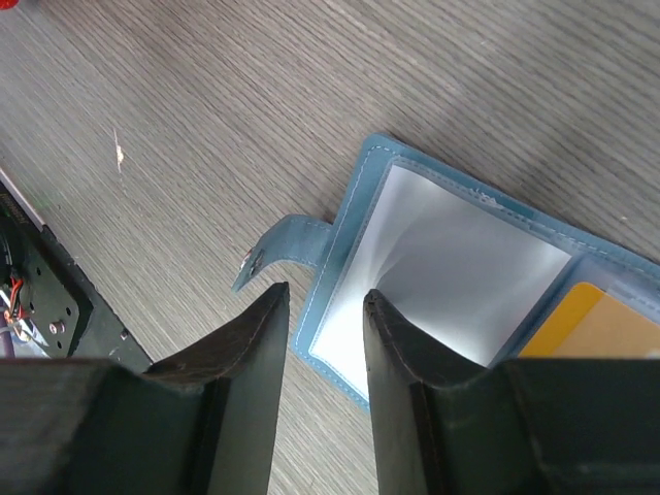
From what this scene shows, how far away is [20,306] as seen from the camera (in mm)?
308

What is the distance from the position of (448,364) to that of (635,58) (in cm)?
9.1

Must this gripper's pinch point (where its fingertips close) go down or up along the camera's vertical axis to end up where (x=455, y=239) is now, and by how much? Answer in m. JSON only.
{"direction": "up", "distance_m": 0.020}

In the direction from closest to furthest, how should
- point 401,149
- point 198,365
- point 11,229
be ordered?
1. point 198,365
2. point 401,149
3. point 11,229

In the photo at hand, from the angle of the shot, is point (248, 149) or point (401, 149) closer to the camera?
point (401, 149)

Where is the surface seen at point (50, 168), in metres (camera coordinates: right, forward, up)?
(-0.185, 0.262, 0.051)

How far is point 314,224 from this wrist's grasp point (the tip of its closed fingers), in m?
0.027

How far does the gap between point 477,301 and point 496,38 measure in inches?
3.07

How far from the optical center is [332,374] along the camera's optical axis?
174mm

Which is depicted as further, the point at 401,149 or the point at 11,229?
the point at 11,229

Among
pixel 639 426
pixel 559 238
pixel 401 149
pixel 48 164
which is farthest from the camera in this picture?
pixel 48 164

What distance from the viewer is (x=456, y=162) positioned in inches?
5.08

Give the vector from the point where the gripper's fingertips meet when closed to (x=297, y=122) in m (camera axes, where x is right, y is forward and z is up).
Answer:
(-0.010, 0.007, 0.066)

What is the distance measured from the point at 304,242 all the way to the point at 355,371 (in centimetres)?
5.8

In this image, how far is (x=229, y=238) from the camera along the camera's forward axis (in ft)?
0.625

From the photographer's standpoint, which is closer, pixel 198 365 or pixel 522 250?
pixel 198 365

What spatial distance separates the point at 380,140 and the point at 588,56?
6.3 centimetres

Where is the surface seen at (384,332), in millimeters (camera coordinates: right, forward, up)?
(13, 99, -21)

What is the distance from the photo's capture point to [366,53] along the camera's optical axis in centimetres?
13.6

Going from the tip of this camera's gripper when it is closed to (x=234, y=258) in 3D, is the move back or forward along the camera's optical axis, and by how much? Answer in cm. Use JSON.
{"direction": "forward", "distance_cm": 4.2}

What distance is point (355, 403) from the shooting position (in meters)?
0.174

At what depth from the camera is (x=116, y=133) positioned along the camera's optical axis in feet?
0.711

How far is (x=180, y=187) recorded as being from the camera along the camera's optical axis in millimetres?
200

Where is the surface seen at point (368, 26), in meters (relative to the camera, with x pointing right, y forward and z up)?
(0.012, 0.133, 0.073)

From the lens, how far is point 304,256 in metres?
0.154

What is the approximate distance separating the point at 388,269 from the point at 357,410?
72 mm
